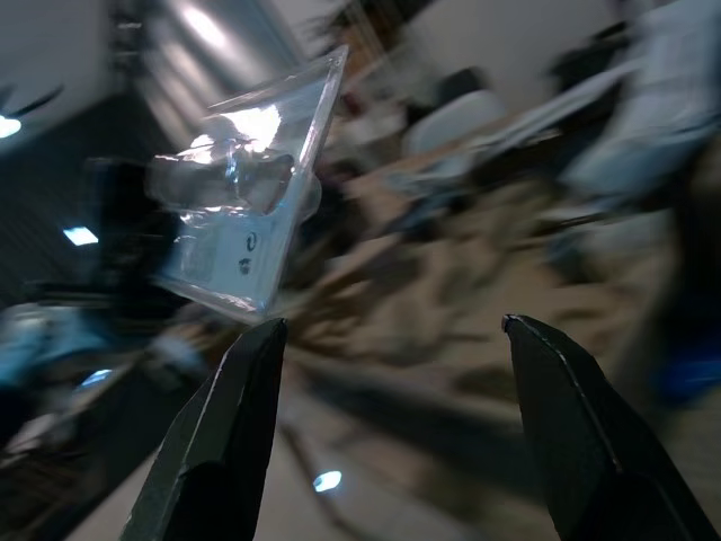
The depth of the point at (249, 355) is 3.3 inches.
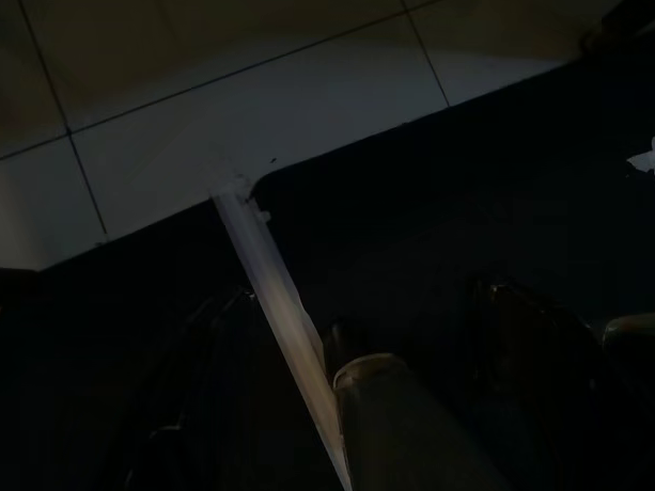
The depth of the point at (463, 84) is 27.2 inches.
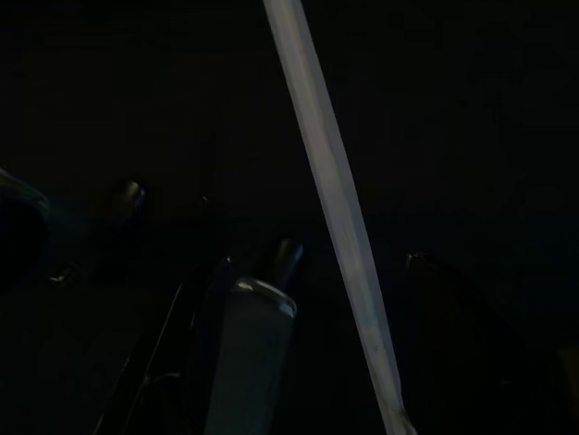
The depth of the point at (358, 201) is 24.9 inches.
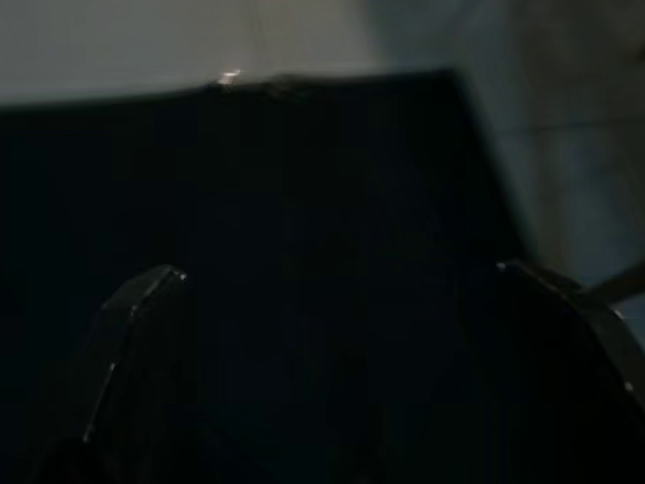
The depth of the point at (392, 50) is 36.8 inches.
